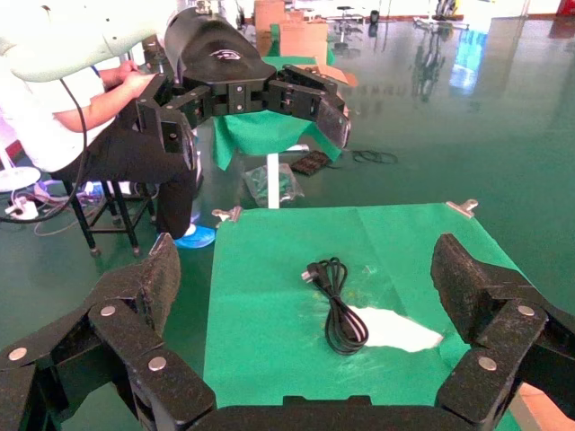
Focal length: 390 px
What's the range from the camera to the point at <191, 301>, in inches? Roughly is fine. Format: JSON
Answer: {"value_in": 64}
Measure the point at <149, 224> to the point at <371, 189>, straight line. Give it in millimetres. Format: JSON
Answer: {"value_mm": 1241}
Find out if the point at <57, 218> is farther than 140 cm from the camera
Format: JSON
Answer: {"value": true}
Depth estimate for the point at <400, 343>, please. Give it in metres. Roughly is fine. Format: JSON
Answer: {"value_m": 0.61}
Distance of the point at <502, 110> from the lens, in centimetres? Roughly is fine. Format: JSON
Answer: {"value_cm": 328}
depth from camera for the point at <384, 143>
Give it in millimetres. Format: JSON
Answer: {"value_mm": 2771}
